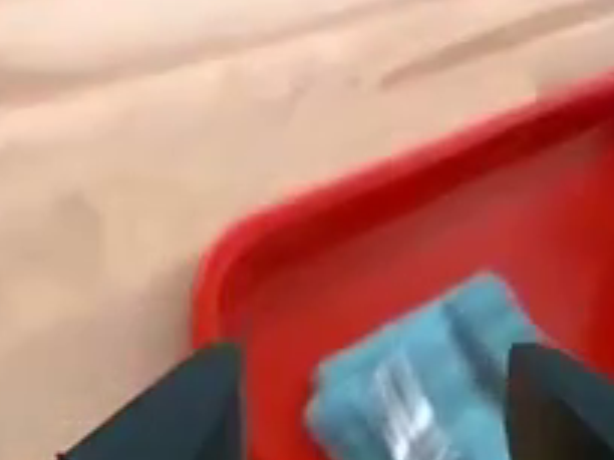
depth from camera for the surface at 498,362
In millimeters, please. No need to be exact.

around 421 mm

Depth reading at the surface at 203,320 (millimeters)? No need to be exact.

around 348 mm

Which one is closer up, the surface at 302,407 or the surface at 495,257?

the surface at 302,407

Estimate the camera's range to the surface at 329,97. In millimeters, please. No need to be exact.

around 485 mm

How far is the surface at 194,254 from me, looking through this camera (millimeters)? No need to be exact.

around 388 mm

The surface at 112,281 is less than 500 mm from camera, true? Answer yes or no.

yes

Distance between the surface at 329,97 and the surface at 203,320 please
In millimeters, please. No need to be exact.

around 175 mm

